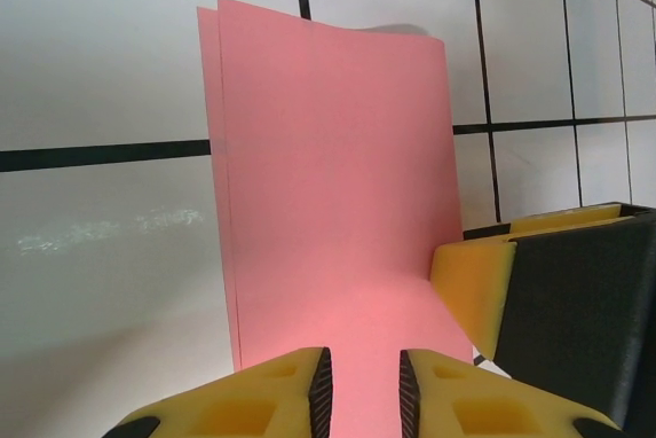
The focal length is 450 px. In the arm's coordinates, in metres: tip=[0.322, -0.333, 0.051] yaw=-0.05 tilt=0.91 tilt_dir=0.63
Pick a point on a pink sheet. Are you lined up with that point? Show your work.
Pink sheet: pixel (340, 192)
Where the gripper would land, going straight down: (257, 335)
Error right in the picture ≈ 0.029 m
Error up in the picture ≈ 0.041 m
Picture right, in the arm's axes = (cos(yaw), sin(yaw)) = (cos(-0.05), sin(-0.05)) = (0.999, -0.050)
Picture up, in the arm's axes = (-sin(yaw), cos(yaw)) = (0.050, 0.999)
Move = error right * picture right + error up * picture up = 0.029 * (0.999, -0.050) + 0.041 * (0.050, 0.999) = (0.031, 0.040) m
Goal = tip + move = (0.322, -0.333) + (0.031, 0.040) = (0.353, -0.293) m
Length of the move = sqrt(0.031^2 + 0.040^2) = 0.051 m
Lined up (within 0.02 m)? 0.051 >= 0.02, so no
